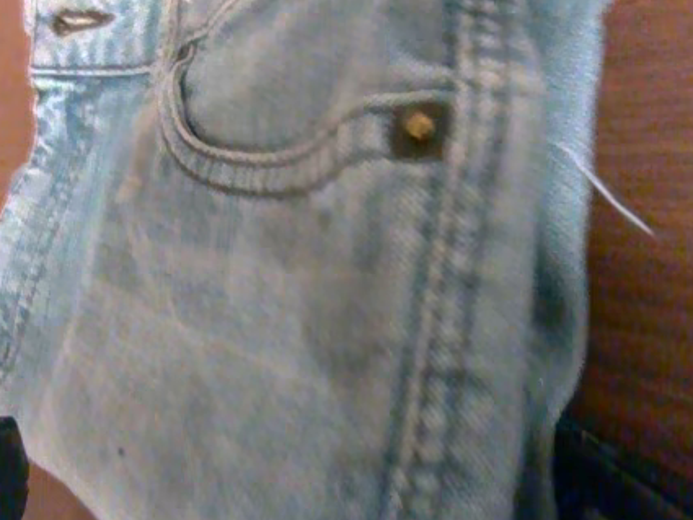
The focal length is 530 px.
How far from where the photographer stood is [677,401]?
3.88 inches

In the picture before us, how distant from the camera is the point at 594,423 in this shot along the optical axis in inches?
4.15

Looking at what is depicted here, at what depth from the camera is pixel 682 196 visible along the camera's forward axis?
105 millimetres

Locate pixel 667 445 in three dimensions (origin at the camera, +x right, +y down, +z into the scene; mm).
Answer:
(55, 32, 98)

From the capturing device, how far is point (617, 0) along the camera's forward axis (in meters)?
0.118

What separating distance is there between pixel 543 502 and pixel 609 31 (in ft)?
0.315

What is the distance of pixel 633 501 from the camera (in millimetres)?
75

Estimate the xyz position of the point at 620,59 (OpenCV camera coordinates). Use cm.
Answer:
(5.6, -4.2, 11.6)

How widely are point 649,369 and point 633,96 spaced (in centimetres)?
5.4

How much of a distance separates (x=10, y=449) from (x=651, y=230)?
0.404 ft

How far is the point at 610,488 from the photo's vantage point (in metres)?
0.080

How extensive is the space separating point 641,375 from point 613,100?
0.183 ft

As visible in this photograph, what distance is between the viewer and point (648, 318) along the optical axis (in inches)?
4.11

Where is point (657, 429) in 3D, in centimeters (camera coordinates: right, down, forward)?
(5.4, 3.0, 9.9)

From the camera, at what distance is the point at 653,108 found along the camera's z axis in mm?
111

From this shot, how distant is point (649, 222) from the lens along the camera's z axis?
4.23 inches
